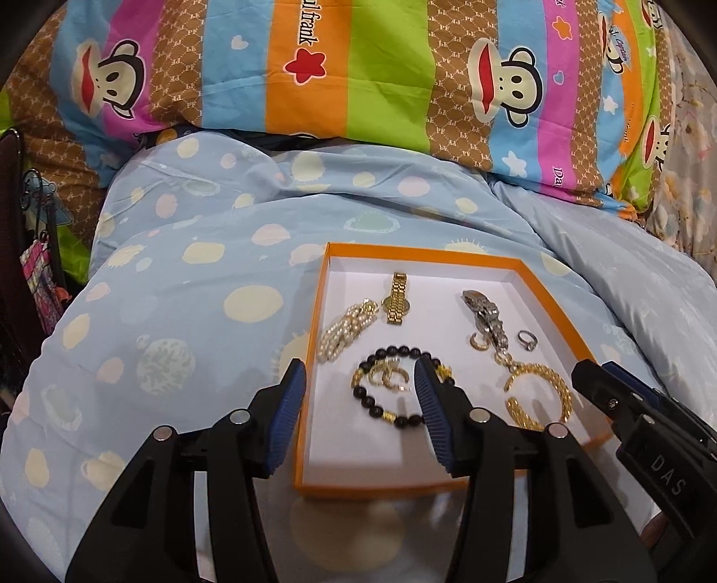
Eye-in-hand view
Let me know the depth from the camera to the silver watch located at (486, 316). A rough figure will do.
0.21 m
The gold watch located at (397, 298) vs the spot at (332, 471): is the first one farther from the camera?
yes
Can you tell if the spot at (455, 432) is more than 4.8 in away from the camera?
no
